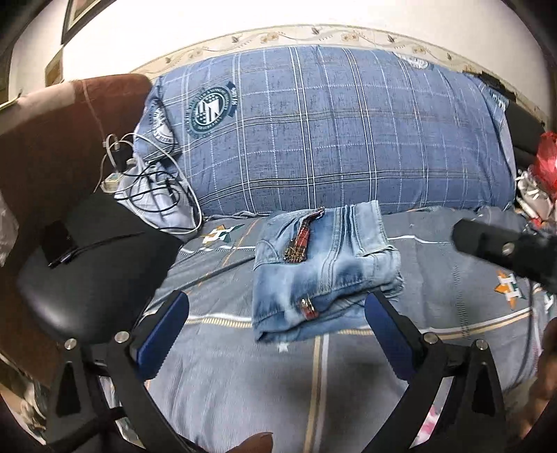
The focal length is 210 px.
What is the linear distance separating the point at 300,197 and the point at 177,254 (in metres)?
0.308

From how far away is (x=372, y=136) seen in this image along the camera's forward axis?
0.428 meters

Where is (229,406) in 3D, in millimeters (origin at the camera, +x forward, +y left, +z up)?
(176, 53, -195)

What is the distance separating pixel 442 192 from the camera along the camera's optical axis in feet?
1.423

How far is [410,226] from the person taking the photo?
1.338ft

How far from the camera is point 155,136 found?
0.432 meters

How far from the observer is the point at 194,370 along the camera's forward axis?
0.213 m

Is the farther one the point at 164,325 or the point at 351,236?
the point at 351,236

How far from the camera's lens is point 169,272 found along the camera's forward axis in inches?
15.15

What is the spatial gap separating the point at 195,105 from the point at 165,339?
51.0 cm

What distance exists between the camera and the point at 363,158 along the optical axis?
1.458 ft

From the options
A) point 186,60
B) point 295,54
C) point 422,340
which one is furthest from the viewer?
point 186,60

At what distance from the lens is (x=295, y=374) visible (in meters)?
0.205

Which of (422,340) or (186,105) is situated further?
(186,105)

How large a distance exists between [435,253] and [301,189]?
1.070ft

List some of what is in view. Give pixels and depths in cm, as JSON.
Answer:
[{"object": "bedsheet", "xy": [244, 365], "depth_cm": 22.0}]

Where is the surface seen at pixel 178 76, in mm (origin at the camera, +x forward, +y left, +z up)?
(405, 253, 400)

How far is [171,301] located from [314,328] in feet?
0.649
